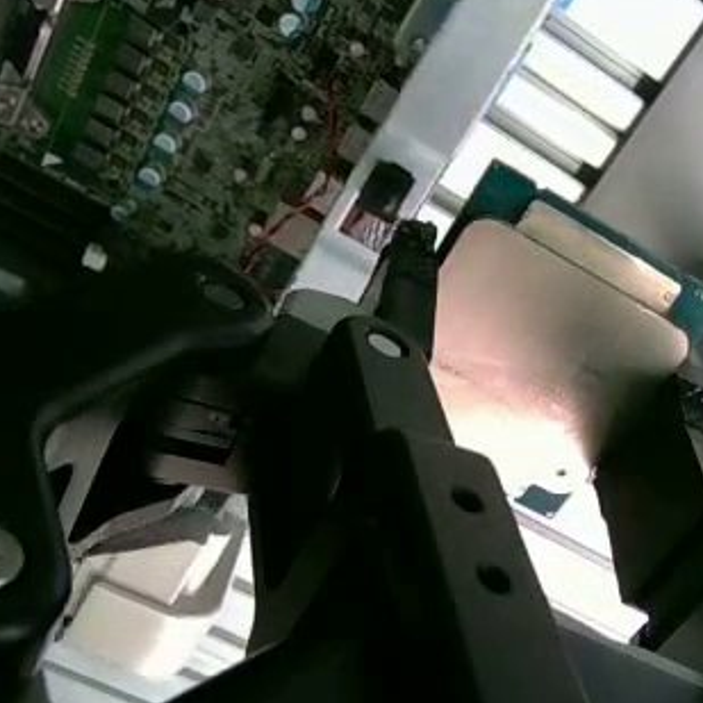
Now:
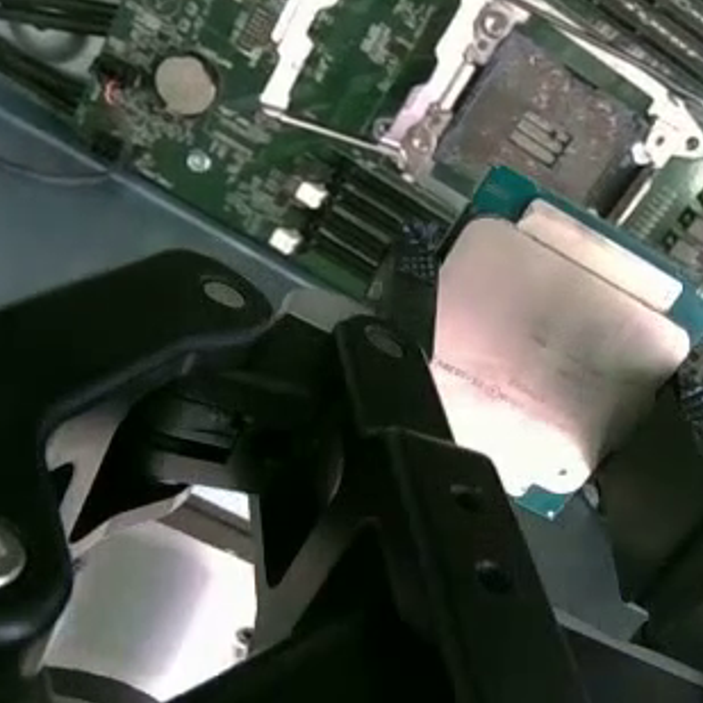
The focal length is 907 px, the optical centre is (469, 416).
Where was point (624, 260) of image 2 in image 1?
moved
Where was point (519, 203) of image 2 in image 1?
moved
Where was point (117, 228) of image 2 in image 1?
out of view
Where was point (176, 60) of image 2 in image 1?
out of view
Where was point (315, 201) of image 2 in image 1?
out of view
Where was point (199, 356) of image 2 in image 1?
on the gripper
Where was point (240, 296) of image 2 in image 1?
on the gripper
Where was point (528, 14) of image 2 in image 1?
out of view
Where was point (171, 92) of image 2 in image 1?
out of view
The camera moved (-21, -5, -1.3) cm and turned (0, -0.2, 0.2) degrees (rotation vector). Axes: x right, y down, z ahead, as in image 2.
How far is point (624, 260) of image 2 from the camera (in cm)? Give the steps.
In image 1: it moved, so can't triangulate
Depth by eye ≈ 14.0 cm
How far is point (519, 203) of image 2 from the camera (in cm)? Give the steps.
In image 1: it moved, so can't triangulate
Depth by eye ≈ 13.6 cm
